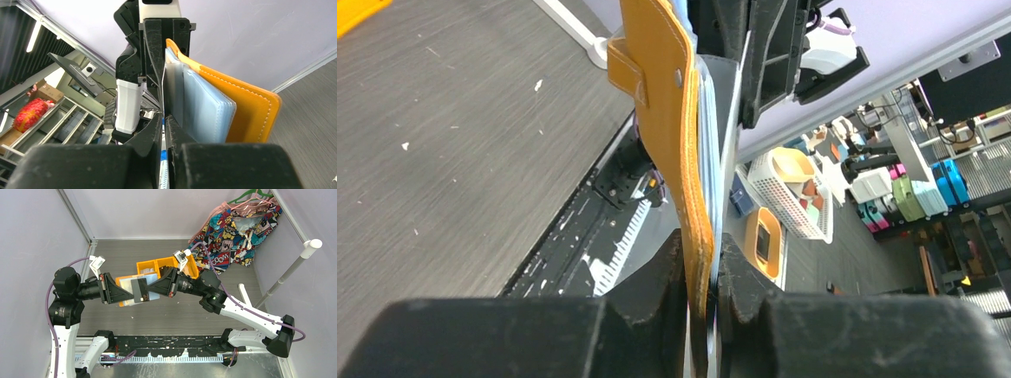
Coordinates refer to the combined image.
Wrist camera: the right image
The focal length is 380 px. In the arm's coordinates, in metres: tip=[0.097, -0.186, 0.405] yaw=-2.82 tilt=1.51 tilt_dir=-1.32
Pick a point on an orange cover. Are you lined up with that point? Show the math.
Orange cover: pixel (670, 110)
Going straight down, the gripper lands at: (405, 359)
Gap right in the picture ≈ -0.038 m, after correcting for the viewing angle (in raw pixels, the point is right of the landing spot)
Gap up in the picture ≈ 0.026 m
Picture right, in the arm's axes = (cos(yaw), sin(yaw)) = (cos(-2.82), sin(-2.82)) = (-0.949, -0.316)
Picture up, in the arm's axes = (-sin(yaw), cos(yaw)) = (0.316, -0.949)
Move = gap right × picture right + gap up × picture up = -0.038 × (-0.949, -0.316) + 0.026 × (0.316, -0.949) = (0.044, -0.013) m
Target = tip + move = (0.097, -0.186) + (0.044, -0.013) = (0.141, -0.199) m
Length of the move = √(0.044² + (-0.013)²) = 0.046 m
Lined up (within 0.02 m)? 0.046 ≥ 0.02, so no
